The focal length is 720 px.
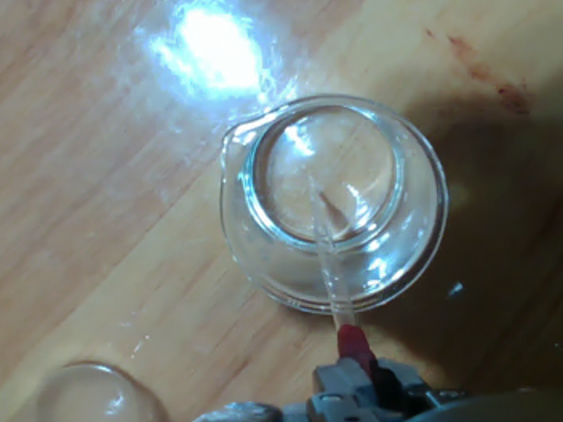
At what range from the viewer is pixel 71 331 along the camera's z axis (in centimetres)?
37.3

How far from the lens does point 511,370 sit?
1.218 ft

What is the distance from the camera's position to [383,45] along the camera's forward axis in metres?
0.35

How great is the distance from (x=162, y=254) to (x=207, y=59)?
0.328ft

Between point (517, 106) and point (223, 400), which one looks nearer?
point (517, 106)

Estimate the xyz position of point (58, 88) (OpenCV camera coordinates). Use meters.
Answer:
(-0.110, -0.061, 0.354)

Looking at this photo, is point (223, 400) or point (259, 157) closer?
point (259, 157)

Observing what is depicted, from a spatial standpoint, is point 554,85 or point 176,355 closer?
point 554,85

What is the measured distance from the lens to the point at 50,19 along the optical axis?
349 millimetres

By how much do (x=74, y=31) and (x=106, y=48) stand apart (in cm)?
1.8

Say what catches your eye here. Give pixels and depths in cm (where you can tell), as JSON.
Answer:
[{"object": "dropper", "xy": [333, 274]}, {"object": "cup", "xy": [405, 240], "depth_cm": 31.4}]

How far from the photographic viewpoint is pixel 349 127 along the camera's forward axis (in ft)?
1.13

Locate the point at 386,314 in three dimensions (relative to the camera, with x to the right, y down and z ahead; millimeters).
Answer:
(53, 52, 368)

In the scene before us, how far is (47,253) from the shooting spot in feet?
1.20

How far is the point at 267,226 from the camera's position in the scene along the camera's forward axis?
0.33 meters

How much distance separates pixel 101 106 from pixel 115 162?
2.8 cm

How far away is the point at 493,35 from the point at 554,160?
0.217 feet

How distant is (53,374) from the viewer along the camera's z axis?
377 mm
